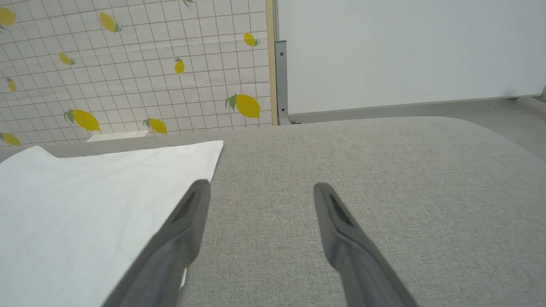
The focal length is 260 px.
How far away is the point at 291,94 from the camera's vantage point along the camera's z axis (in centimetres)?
107.3

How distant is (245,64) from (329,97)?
15.87 inches

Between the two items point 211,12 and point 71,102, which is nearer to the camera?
point 211,12

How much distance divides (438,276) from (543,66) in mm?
1399

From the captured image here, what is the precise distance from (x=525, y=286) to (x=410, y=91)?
41.39 inches

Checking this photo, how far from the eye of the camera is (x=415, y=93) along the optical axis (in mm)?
1118

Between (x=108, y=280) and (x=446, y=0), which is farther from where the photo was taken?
(x=446, y=0)

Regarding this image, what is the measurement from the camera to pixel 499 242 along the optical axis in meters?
0.22

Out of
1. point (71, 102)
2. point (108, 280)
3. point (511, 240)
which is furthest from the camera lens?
point (71, 102)

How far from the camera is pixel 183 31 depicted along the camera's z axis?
777 mm

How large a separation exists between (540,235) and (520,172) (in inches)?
4.17

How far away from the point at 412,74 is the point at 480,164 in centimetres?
86.8

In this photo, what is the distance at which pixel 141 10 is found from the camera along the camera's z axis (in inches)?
28.98

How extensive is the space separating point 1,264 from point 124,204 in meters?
0.11

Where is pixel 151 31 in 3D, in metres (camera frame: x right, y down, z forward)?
(-0.362, -0.366, 0.768)

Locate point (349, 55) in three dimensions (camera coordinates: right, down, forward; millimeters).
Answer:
(282, -361, 1013)

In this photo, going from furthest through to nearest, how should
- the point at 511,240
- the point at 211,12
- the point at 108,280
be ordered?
the point at 211,12, the point at 511,240, the point at 108,280

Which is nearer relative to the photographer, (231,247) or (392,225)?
(231,247)

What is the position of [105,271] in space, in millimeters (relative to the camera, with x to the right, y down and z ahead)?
(-133, 94, 194)

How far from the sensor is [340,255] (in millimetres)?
78

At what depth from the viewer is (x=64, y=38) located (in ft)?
2.47

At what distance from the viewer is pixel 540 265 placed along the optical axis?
0.672ft

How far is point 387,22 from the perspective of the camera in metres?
0.96
